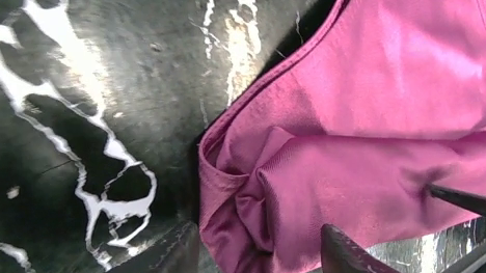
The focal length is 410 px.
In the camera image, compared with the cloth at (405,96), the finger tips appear lower.
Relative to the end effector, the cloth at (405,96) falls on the right.
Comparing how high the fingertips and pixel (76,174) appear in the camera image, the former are lower.
